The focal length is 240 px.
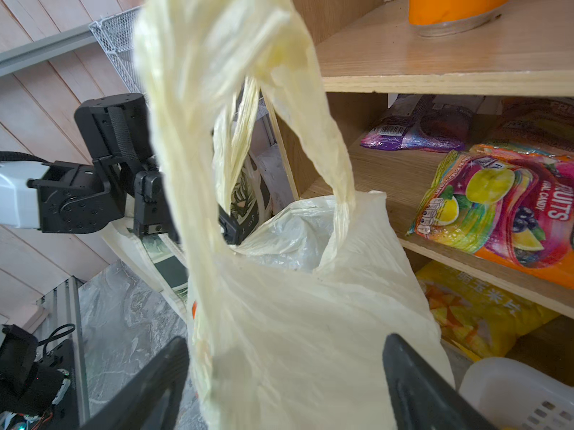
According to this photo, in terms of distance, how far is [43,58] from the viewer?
468 mm

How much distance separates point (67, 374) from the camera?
1.450 feet

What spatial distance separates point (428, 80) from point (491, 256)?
0.148 meters

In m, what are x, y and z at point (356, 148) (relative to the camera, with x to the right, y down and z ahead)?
(0.111, -0.102, 0.388)

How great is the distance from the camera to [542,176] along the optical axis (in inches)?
8.50

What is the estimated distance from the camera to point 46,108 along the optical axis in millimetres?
516

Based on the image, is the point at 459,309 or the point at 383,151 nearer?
the point at 459,309

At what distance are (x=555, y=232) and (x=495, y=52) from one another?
0.136m

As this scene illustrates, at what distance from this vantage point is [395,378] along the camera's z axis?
87mm

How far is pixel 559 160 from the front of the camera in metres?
0.228

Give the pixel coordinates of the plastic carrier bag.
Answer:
(310, 298)

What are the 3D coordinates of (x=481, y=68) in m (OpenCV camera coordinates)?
(0.107, -0.075, 0.132)

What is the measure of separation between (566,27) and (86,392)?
699 mm

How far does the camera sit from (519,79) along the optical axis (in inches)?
4.73

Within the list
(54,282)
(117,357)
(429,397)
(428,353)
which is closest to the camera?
(429,397)

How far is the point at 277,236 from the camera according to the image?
0.813 feet

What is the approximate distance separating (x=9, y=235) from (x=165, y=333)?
45.1cm

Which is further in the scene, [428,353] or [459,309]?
[459,309]
